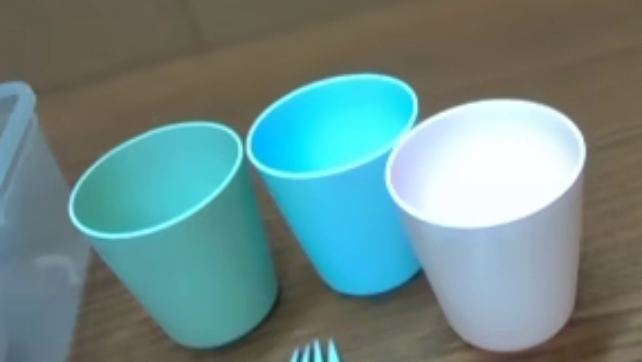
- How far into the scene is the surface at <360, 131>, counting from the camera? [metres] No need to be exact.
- About 0.35 m
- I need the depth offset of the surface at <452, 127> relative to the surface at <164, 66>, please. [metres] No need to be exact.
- About -0.33 m
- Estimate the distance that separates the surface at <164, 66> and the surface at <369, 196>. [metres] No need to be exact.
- About 0.38 m
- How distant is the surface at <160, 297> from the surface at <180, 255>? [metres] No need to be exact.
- About 0.03 m
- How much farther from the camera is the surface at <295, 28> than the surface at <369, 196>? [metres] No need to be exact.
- About 0.32 m
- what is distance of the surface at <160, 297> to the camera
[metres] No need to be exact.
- About 0.32 m
